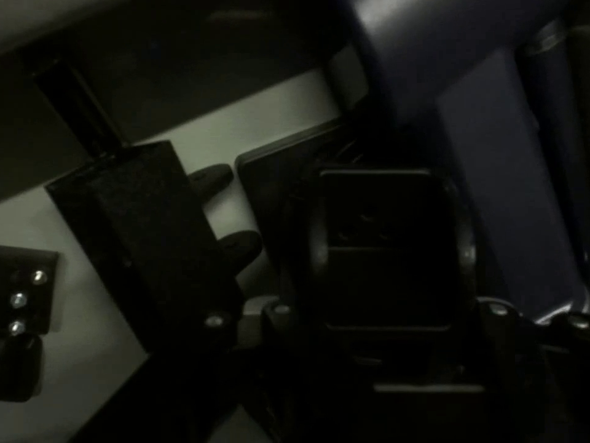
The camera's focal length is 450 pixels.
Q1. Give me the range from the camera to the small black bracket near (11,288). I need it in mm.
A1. about 175 mm

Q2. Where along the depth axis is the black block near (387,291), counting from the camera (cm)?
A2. about 13.4 cm

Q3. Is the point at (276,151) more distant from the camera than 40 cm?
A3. no

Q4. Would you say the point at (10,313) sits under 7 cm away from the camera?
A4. no

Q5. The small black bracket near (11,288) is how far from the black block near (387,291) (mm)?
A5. about 146 mm

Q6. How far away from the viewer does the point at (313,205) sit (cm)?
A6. about 13.4 cm

